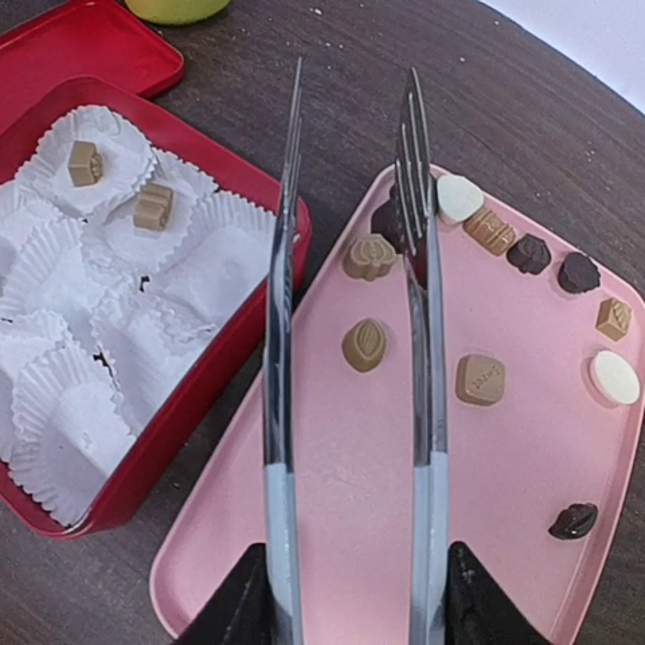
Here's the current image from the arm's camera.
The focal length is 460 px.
> Align with the pink tray near [520, 472]: left or right?
A) right
B) left
A
> Question for the scene: gripper goes 5 centimeters ahead in its facing direction — is the pink tray near [520, 472] still beyond it?
A) No
B) Yes
B
